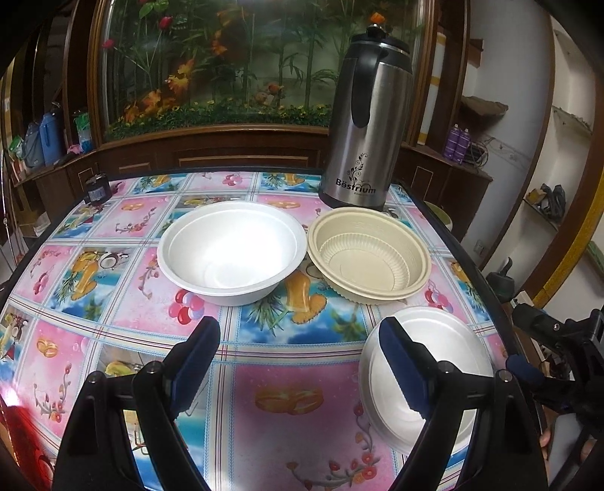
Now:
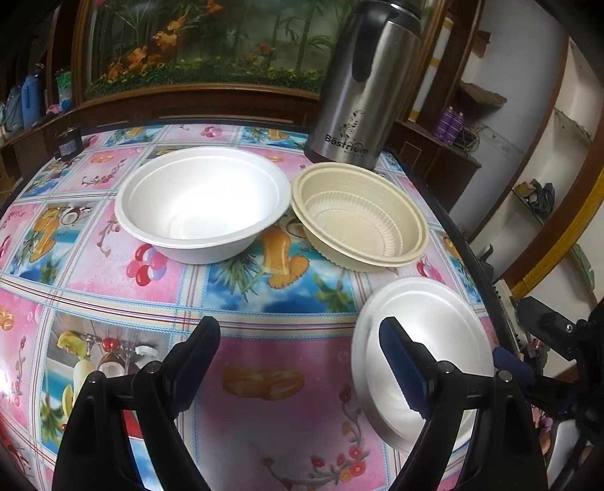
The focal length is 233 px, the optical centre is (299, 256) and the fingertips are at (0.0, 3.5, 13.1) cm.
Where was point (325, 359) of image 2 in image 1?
[340, 380]
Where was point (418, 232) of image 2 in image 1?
[422, 264]
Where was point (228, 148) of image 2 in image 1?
[249, 201]
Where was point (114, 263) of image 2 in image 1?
[157, 305]
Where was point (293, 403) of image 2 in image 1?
[313, 416]
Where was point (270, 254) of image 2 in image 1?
[293, 295]
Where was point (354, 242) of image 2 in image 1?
[365, 280]
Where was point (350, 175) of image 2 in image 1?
[359, 217]
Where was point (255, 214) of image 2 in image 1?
[277, 262]
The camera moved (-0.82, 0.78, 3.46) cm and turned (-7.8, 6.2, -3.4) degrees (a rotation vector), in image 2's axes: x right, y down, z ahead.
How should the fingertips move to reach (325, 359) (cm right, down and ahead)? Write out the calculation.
In image 1: (340, 380)
Lens distortion: too large to triangulate
Depth ≈ 15.0 cm
Right of the camera ≈ 1.8 cm
Down from the camera ≈ 7.1 cm
From the fingertips = (right, down, depth) − fingertips = (1.8, 7.1, 15.0) − (0.0, 3.5, 13.1) = (1.8, 3.6, 1.9) cm
Is that point where the fingertips would close? no
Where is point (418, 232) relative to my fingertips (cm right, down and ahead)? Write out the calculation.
In image 1: (422, 264)
Lens distortion: large, but it has little effect on this depth
Without the rotation = (422, 264) rotated by (7.8, -6.2, 3.4) degrees = (392, 239)
Shift in x = 392 − 418 = -26 px
Pixels from centre = 392 − 299 = 93 px
Depth = (focal length × move right − pixels from centre × move ahead) / shift = (233 × (-0.82) − 93 × 3.46) / (-26) = (-191.06 − 321.78) / (-26) = -512.84 / (-26) = 19.7 cm
Right of the camera ≈ 11.2 cm
Down from the camera ≈ -2.2 cm
From the fingertips = (right, down, depth) − fingertips = (11.2, -2.2, 19.7) − (0.0, 3.5, 13.1) = (11.2, -5.7, 6.6) cm
Is that point where the fingertips would close? no
